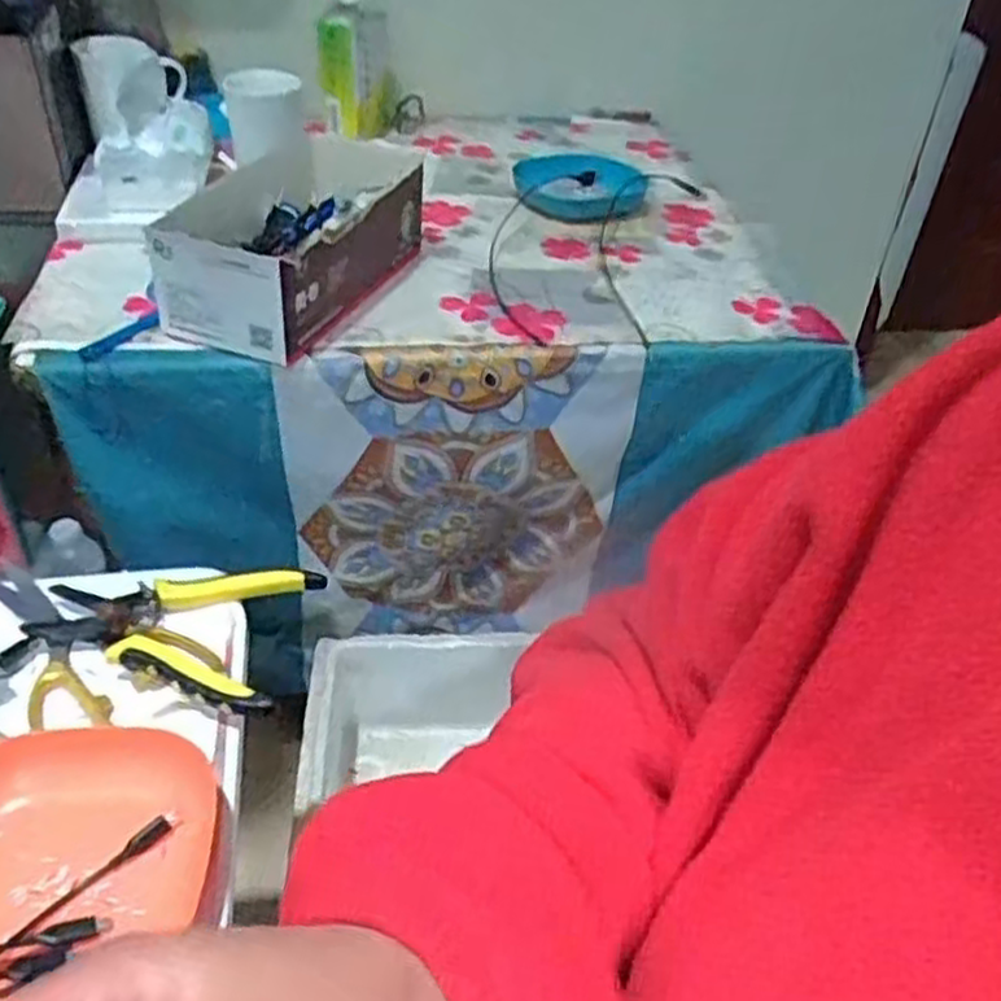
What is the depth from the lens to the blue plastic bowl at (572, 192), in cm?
104.6
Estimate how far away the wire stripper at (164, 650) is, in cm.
54.9
